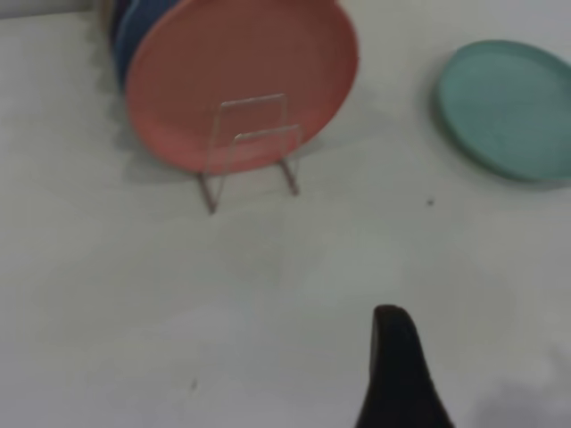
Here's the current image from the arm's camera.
the point at column 90, row 255 → the rack located at column 268, row 133 length (centimetres)	19
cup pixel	not found
